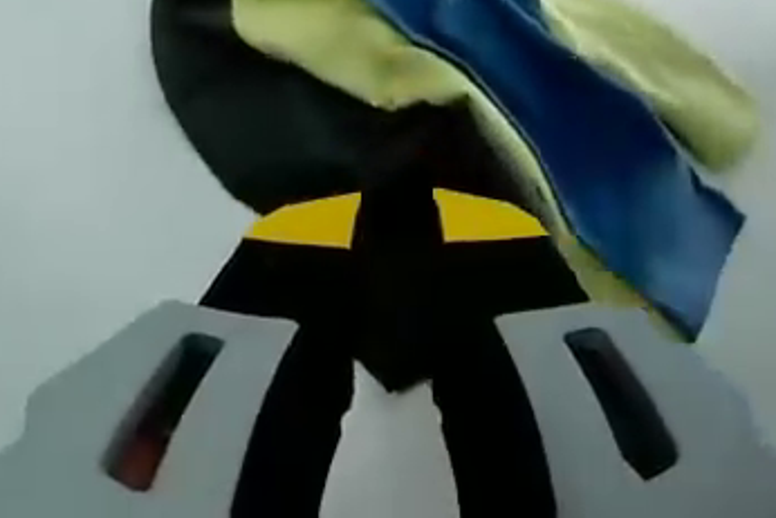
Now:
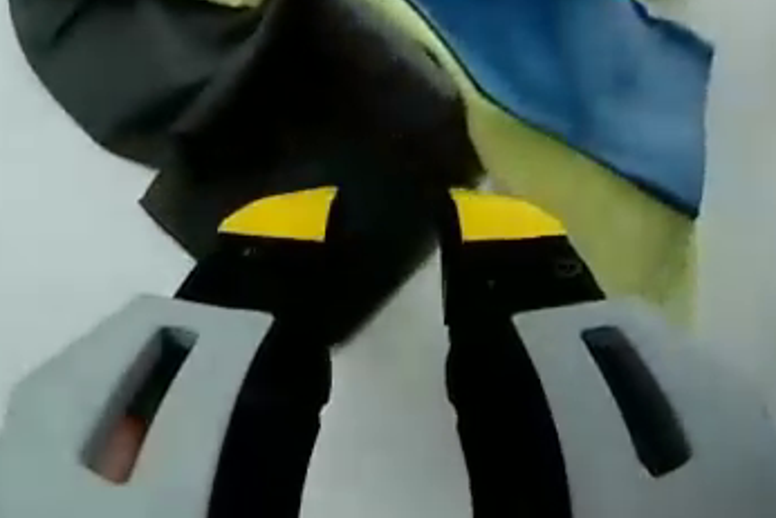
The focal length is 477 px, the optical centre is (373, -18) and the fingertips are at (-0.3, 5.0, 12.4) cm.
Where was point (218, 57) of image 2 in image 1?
[361, 153]
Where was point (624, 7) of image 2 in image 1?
[683, 176]
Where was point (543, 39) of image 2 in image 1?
[618, 192]
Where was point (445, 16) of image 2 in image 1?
[554, 164]
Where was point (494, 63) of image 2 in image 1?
[580, 205]
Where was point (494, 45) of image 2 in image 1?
[583, 192]
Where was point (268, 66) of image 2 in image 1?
[411, 175]
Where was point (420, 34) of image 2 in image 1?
[534, 178]
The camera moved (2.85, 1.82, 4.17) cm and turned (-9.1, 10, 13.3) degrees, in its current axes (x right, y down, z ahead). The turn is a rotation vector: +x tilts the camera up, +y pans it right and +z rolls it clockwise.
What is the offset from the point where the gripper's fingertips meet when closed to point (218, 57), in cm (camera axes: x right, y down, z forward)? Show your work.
Match in image 1: (361, 153)
Lens distortion: too large to triangulate
Estimated depth ≈ 18.1 cm
Right of the camera ≈ -6.1 cm
Down from the camera ≈ 3.0 cm
Offset = (right, down, depth) − fingertips = (-6.1, 3.0, 18.1) − (-0.3, 5.0, 12.4) = (-5.8, -2.0, 5.7) cm
Between the fingers? no
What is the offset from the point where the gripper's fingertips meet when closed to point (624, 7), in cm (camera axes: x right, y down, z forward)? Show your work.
Match in image 1: (683, 176)
Lens distortion: too large to triangulate
Estimated depth ≈ 13.9 cm
Right of the camera ≈ 8.1 cm
Down from the camera ≈ 0.8 cm
Offset = (right, down, depth) − fingertips = (8.1, 0.8, 13.9) − (-0.3, 5.0, 12.4) = (8.4, -4.2, 1.5) cm
Between the fingers? no
